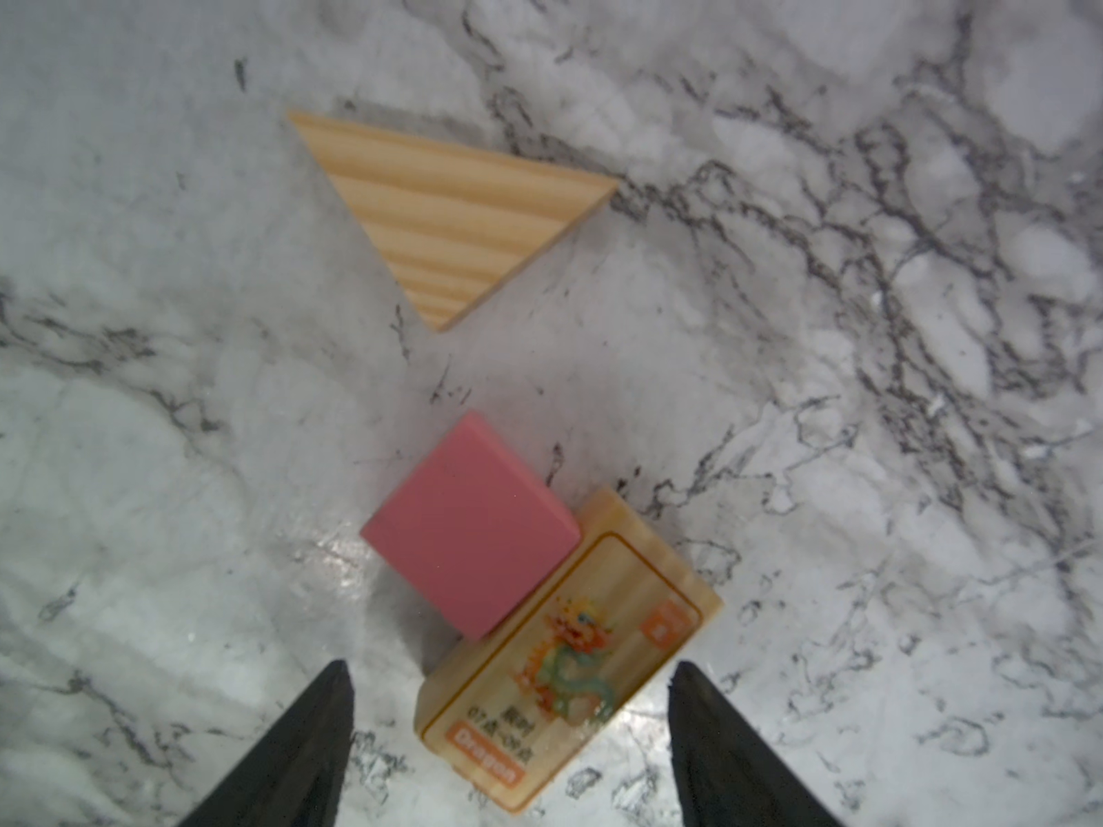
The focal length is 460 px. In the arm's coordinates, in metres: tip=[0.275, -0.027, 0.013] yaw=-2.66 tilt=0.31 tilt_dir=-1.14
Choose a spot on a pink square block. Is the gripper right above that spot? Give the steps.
Pink square block: pixel (471, 529)
Where the gripper would land: (503, 691)
Error right in the image ≈ -0.005 m
Error up in the image ≈ 0.033 m
Image right, in the arm's axes = (cos(yaw), sin(yaw)) = (cos(-2.66), sin(-2.66)) = (-0.886, -0.463)
Image up, in the arm's axes = (-sin(yaw), cos(yaw)) = (0.463, -0.886)
Move = error right × image right + error up × image up = -0.005 × (-0.886, -0.463) + 0.033 × (0.463, -0.886) = (0.020, -0.027) m
Target = tip + move = (0.275, -0.027) + (0.020, -0.027) = (0.295, -0.054) m
Distance to move = √(0.020² + (-0.027)²) = 0.034 m
Lined up (within 0.02 m)? 0.034 ≥ 0.02, so no
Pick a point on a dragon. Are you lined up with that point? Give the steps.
Dragon: pixel (573, 652)
Where the gripper would land: (503, 691)
Error right in the image ≈ 0.013 m
Error up in the image ≈ 0.010 m
Image right, in the arm's axes = (cos(yaw), sin(yaw)) = (cos(-2.66), sin(-2.66)) = (-0.886, -0.463)
Image up, in the arm's axes = (-sin(yaw), cos(yaw)) = (0.463, -0.886)
Move = error right × image right + error up × image up = 0.013 × (-0.886, -0.463) + 0.010 × (0.463, -0.886) = (-0.007, -0.015) m
Target = tip + move = (0.275, -0.027) + (-0.007, -0.015) = (0.268, -0.042) m
Distance to move = √((-0.007)² + (-0.015)²) = 0.017 m
Lined up (within 0.02 m)? 0.017 < 0.02, so yes
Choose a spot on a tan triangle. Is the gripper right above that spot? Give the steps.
Tan triangle: pixel (458, 211)
Where the gripper would land: (503, 691)
Error right in the image ≈ -0.007 m
Error up in the image ≈ 0.085 m
Image right, in the arm's axes = (cos(yaw), sin(yaw)) = (cos(-2.66), sin(-2.66)) = (-0.886, -0.463)
Image up, in the arm's axes = (-sin(yaw), cos(yaw)) = (0.463, -0.886)
Move = error right × image right + error up × image up = -0.007 × (-0.886, -0.463) + 0.085 × (0.463, -0.886) = (0.046, -0.072) m
Target = tip + move = (0.275, -0.027) + (0.046, -0.072) = (0.321, -0.099) m
Distance to move = √(0.046² + (-0.072)²) = 0.085 m
Lined up (within 0.02 m)? 0.085 ≥ 0.02, so no
